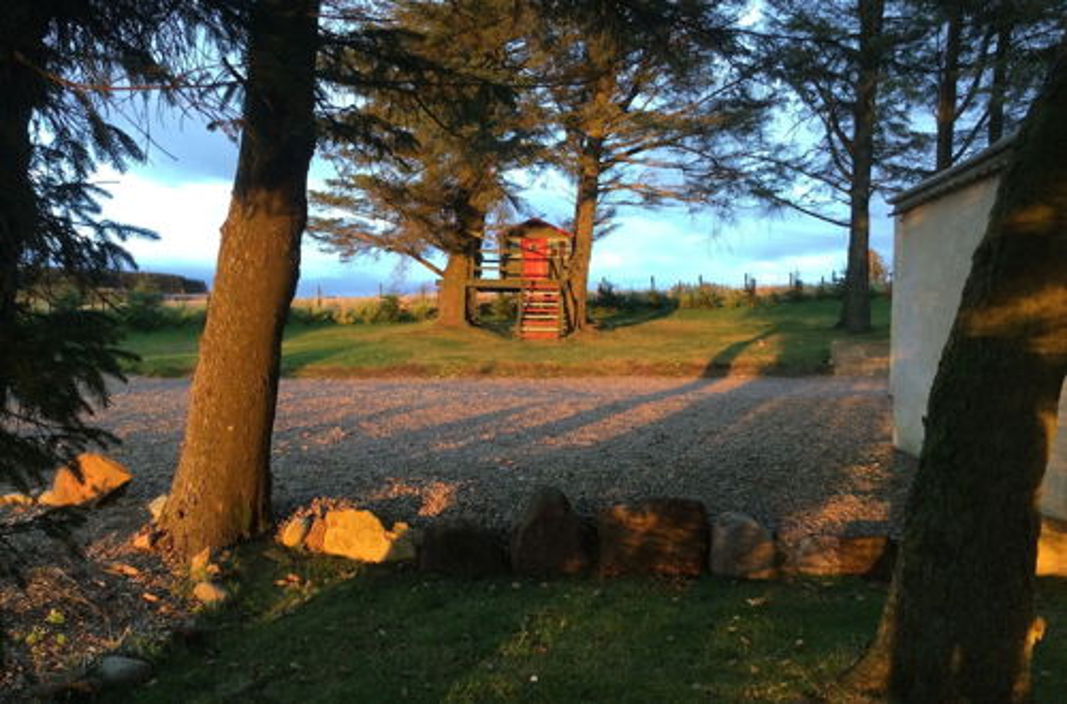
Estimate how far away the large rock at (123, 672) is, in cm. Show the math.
Edge pixels: (96, 669), (150, 669)
Actual size ~ 22.8 cm
Size in pixels = 150 - 96 = 54 px
Focal length ~ 800 px
Depth = focal length * actual size / size in pixels = 800 * 22.8 / 54 = 337.8 cm
